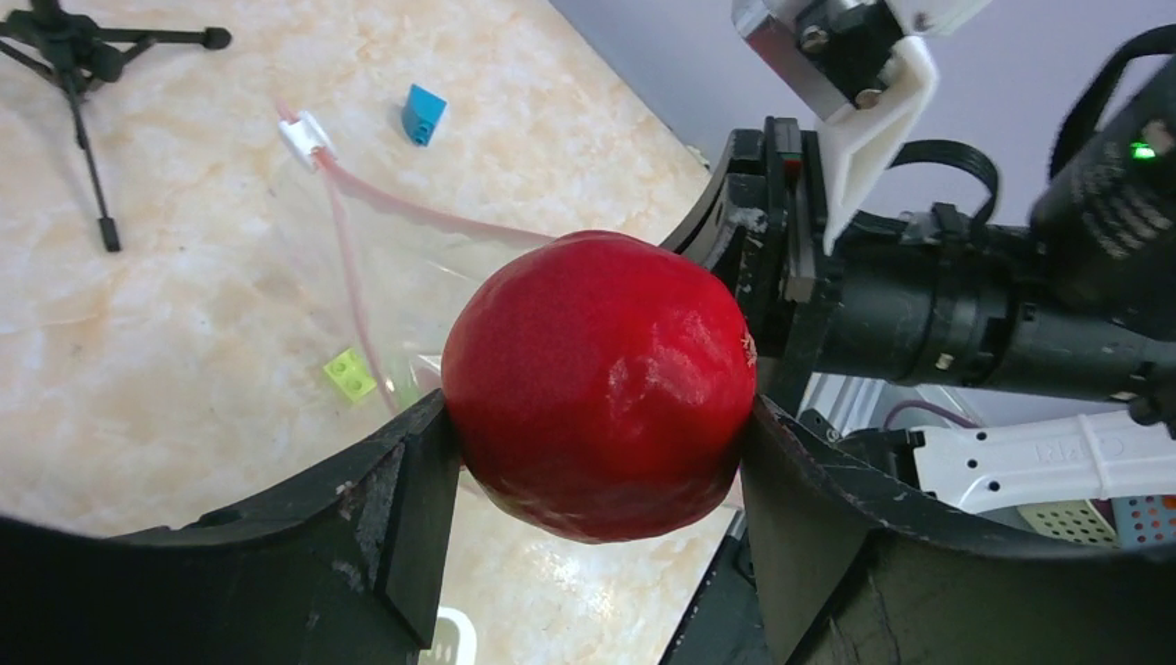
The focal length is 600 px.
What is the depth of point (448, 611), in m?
0.330
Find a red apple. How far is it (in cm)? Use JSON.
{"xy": [599, 385], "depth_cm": 11.1}
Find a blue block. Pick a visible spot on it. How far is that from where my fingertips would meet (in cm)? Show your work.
Where the fingertips would meet: at (597, 410), depth ≈ 14.9 cm
Blue block: at (425, 114), depth ≈ 49.8 cm
Forward = object depth - fingertip depth = 49.8 - 14.9 = 34.9 cm
Right of the fingertips ≈ -14.4 cm
Down from the fingertips ≈ -20.1 cm
Total distance = √(forward² + right² + down²) = √(34.9² + (-14.4)² + (-20.1)²) = 42.8 cm
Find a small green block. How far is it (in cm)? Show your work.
Location: (350, 374)
Edges: (336, 356), (366, 396)
Apparent span = √((366 - 336)² + (396 - 356)²) = 50 px
True span ≈ 3.6 cm
Distance from the camera = focal length × true span / apparent span = 600 × 3.6 / 50 = 43.2 cm
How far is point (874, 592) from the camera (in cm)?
7.0
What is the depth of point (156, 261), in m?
0.391
